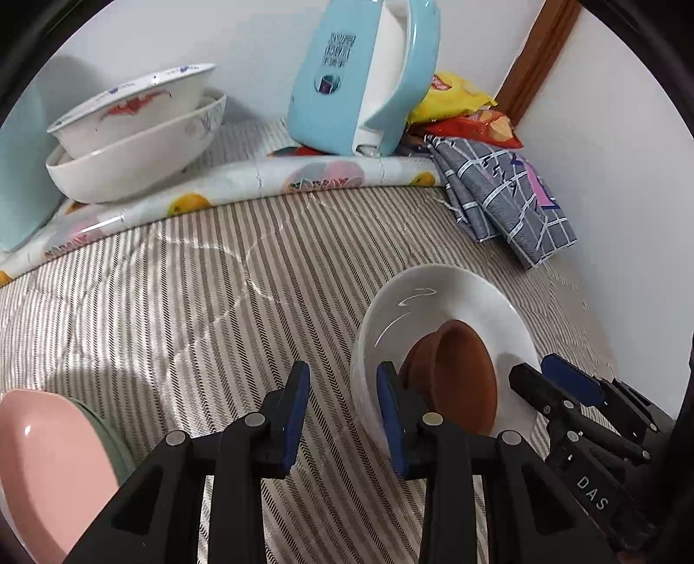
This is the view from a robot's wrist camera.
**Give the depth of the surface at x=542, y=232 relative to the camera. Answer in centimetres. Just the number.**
28.8

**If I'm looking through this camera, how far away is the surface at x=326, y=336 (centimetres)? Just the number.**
17.5

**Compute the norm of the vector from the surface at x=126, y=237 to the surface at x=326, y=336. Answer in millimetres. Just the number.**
191

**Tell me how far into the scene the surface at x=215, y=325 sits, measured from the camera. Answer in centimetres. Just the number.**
15.8

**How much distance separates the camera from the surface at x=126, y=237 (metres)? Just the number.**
0.167

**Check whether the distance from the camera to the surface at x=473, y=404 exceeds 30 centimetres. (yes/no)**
No.

